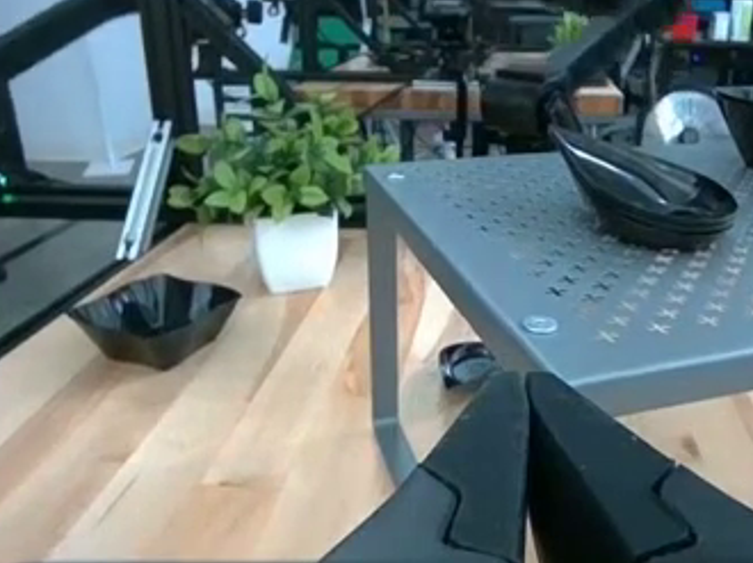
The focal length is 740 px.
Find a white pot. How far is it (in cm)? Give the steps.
Pixel: (297, 242)
Edge pixels: (256, 254), (336, 254)
Span in the image = 336 - 256 = 80 px
Actual span ~ 6.2 cm
Depth = focal length * actual span / span in the image = 740 * 6.2 / 80 = 57.4 cm
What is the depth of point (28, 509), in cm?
35.7
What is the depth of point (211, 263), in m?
0.664
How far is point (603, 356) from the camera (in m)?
0.185
